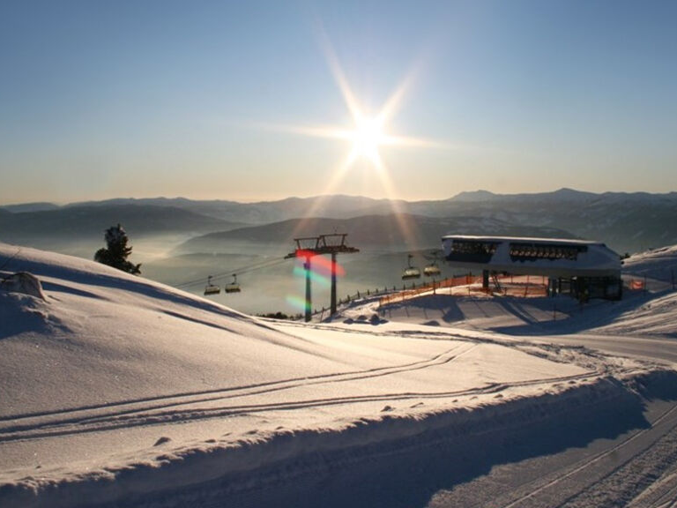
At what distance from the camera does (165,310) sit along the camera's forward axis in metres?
15.6

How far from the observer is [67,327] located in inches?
437

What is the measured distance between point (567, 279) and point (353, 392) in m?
36.5

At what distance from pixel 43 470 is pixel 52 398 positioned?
2628 millimetres

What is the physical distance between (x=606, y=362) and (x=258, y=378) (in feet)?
35.9

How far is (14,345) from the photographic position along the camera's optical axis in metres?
9.87

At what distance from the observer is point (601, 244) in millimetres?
42947

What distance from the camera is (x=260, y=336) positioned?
15313 mm

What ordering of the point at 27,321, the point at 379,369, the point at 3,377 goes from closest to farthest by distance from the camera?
the point at 3,377
the point at 27,321
the point at 379,369

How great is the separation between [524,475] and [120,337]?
8216 millimetres

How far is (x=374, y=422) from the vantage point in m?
8.11

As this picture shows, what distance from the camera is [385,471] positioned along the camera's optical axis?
7.23 m

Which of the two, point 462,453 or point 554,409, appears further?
point 554,409

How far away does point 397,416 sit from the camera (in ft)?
27.7

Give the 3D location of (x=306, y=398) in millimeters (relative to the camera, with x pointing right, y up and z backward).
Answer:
(-593, -2644, -10089)

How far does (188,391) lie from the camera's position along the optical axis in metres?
9.59

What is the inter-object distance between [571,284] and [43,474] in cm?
4185

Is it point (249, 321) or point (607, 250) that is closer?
point (249, 321)

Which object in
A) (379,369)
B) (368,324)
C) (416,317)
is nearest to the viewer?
(379,369)

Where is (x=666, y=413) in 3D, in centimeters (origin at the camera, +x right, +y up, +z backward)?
(645, -313, -1101)

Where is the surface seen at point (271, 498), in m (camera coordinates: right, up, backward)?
(-0.76, -2.80, -6.29)

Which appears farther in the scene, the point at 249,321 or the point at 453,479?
the point at 249,321

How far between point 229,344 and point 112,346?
307 centimetres
